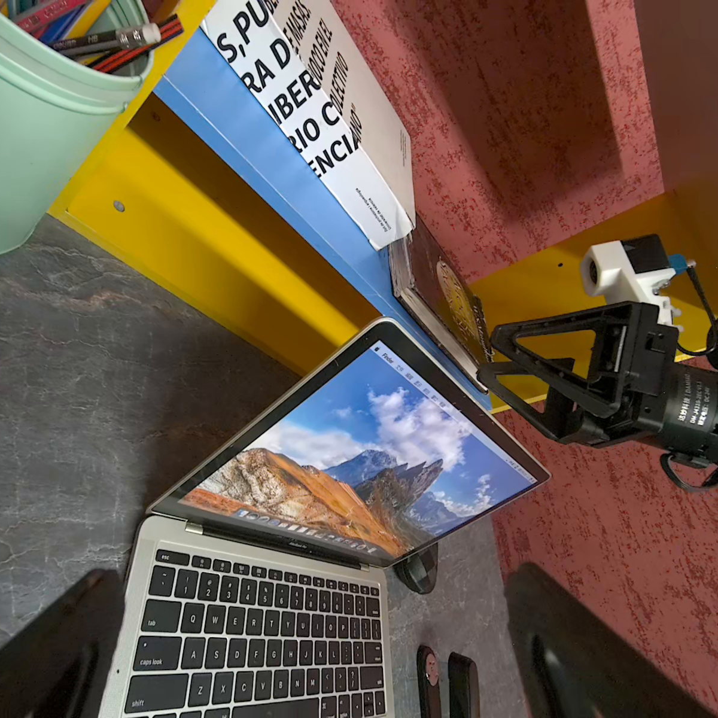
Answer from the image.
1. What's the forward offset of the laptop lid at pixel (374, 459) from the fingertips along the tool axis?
16.8 cm
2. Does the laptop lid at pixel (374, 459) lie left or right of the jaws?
right
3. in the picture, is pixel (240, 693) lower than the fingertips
yes
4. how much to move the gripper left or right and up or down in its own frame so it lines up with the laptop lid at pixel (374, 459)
4.5 cm right, 10.8 cm down
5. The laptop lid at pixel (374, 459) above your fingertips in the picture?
yes
